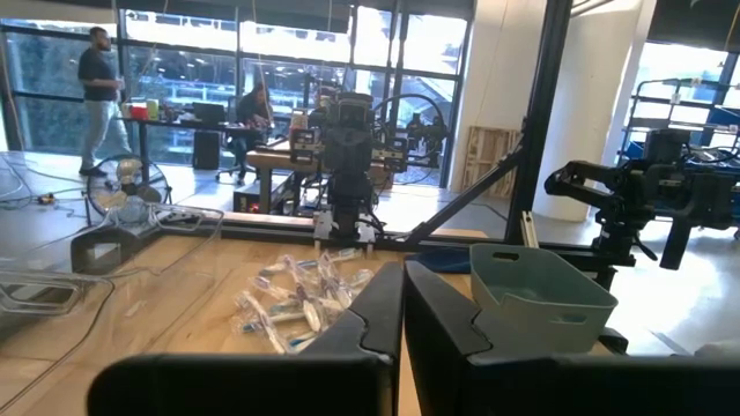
Q: need distance the surface at (491,341) to the surface at (561,127)
(a) 1078cm (b) 238cm (c) 506cm (d) 2295cm
A: c
Q: I want the one farther from the camera, the surface at (272,310) or the surface at (206,202).
(a) the surface at (272,310) (b) the surface at (206,202)
A: b
Q: quick check: the surface at (561,127) or the surface at (232,305) closer to cam?
(a) the surface at (561,127) (b) the surface at (232,305)
A: b
Q: How far away does the surface at (491,341) sit from the point where this was shot?
(a) 3cm (b) 6cm
A: b
Q: Which one is farther, camera-wise: the surface at (139,163) or the surface at (138,19)?
(a) the surface at (139,163) (b) the surface at (138,19)
A: b
Q: distance from the surface at (206,202) to the surface at (139,163)?
(a) 68cm (b) 37cm
A: a
Q: How much distance lies between the surface at (272,310) and the surface at (232,305), point to point?
(a) 3cm (b) 6cm
A: b
